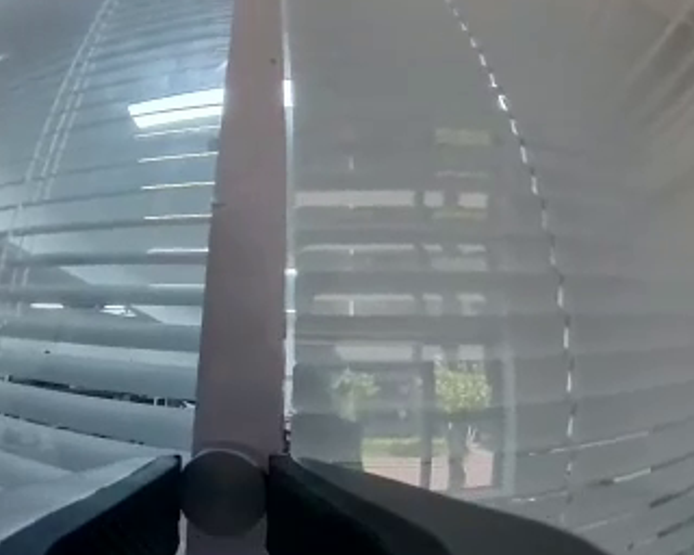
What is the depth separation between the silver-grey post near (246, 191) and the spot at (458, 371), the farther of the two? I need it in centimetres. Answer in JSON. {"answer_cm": 4.6}
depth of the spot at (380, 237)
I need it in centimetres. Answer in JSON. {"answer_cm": 18.5}
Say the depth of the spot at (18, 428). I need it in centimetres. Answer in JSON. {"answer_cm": 11.3}
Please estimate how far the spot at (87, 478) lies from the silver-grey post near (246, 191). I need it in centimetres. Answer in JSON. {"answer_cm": 11.3}
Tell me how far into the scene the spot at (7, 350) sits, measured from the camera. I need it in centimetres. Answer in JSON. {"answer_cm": 12.6}
